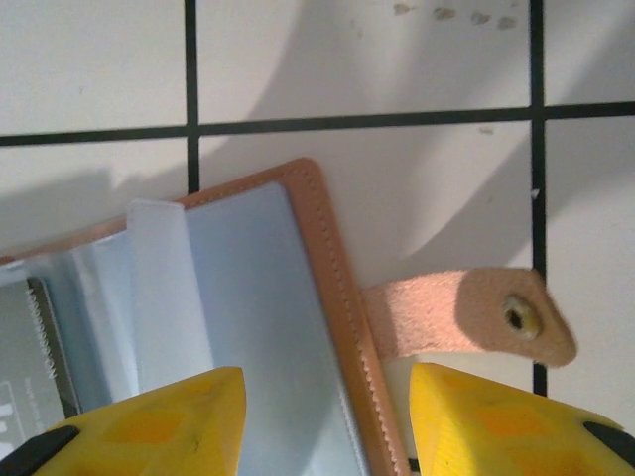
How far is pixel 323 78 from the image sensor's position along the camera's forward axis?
114 millimetres

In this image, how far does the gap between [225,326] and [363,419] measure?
4.9 cm

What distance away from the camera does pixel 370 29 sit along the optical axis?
0.11 metres

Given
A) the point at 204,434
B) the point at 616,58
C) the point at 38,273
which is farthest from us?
the point at 38,273

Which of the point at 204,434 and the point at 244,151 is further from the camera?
the point at 244,151

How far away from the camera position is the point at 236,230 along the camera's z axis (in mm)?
117

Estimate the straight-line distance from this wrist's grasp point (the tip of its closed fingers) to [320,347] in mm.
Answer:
21

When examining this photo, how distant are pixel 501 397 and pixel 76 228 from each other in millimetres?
127

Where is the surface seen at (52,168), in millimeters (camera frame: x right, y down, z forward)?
(-85, -24, 125)

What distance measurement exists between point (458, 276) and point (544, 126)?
0.155 ft

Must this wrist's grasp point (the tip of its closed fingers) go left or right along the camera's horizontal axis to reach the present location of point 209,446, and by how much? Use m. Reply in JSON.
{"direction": "left", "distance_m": 0.021}

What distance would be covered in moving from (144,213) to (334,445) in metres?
0.09

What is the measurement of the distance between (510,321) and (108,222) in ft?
0.41

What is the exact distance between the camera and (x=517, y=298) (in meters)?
0.11

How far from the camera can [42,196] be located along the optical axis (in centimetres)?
12.6

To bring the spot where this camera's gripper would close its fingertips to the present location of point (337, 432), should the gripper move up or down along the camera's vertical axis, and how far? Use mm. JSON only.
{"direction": "down", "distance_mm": 22}

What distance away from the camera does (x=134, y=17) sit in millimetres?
121

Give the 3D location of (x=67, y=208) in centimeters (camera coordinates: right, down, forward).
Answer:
(-8.0, -1.1, 12.5)

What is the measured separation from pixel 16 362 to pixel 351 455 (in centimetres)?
10.2

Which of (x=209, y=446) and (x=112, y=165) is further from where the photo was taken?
(x=112, y=165)

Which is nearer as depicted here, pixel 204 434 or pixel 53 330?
pixel 204 434

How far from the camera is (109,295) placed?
0.12 metres

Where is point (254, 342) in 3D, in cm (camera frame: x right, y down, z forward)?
(-1.8, 3.0, 11.5)

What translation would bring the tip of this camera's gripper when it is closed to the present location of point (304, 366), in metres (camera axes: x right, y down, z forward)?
(-0.006, 0.002, 0.021)

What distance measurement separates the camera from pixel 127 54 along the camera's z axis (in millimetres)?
121

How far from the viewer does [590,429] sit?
0.06 meters

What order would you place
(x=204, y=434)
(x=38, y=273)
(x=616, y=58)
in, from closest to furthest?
(x=204, y=434) → (x=616, y=58) → (x=38, y=273)
